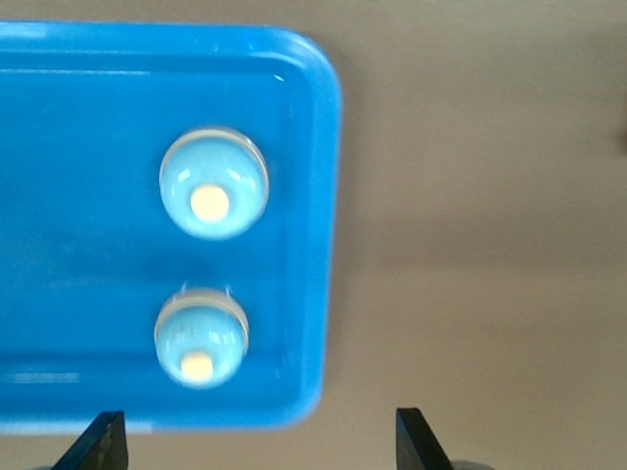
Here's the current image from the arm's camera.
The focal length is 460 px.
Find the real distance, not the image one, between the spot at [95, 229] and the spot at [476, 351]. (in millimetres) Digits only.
291
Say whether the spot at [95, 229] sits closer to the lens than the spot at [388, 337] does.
yes
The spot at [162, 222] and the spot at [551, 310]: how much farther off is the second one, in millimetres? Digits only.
57
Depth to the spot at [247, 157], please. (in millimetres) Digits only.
252
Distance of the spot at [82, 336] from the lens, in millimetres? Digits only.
320
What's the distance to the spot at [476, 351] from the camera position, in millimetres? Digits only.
359
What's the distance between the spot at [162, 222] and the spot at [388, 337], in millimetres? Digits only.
184
